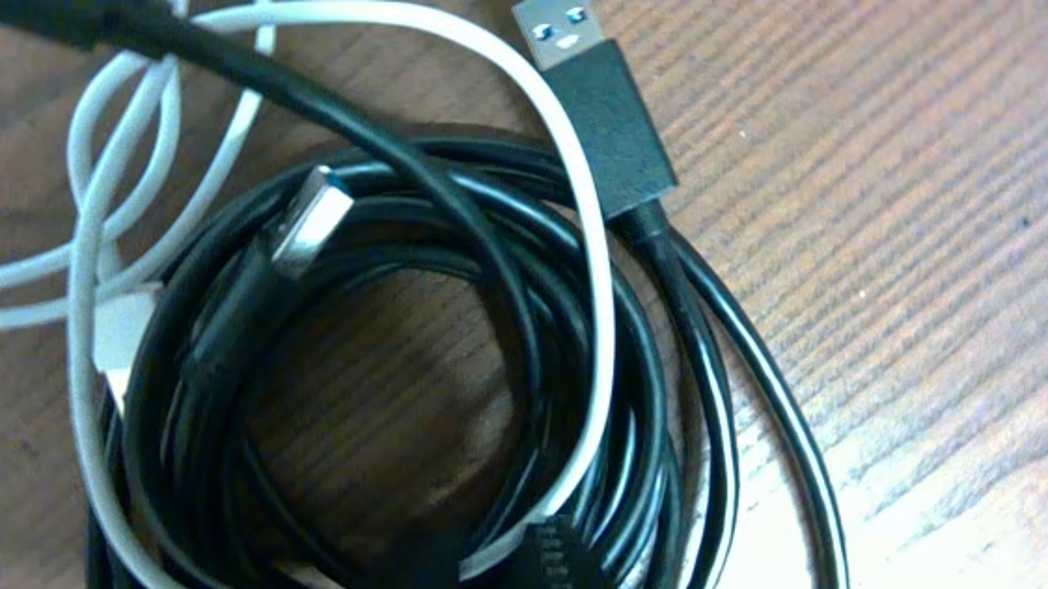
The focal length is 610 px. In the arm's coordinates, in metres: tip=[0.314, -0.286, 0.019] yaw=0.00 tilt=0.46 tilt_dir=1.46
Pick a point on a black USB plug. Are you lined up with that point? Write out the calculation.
Black USB plug: at (580, 56)
Where the gripper would land: (480, 521)
Error right in the image ≈ 0.015 m
Error up in the image ≈ 0.080 m
Image right, in the arm's axes = (cos(yaw), sin(yaw)) = (cos(0.00), sin(0.00)) = (1.000, 0.000)
Image up, in the arm's axes = (-sin(yaw), cos(yaw)) = (0.000, 1.000)
Move = error right × image right + error up × image up = 0.015 × (1.000, 0.000) + 0.080 × (0.000, 1.000) = (0.015, 0.080) m
Goal = tip + move = (0.314, -0.286) + (0.015, 0.080) = (0.329, -0.206) m
Distance to move = √(0.015² + 0.080²) = 0.081 m
Lined up (within 0.02 m)? 0.081 ≥ 0.02, so no
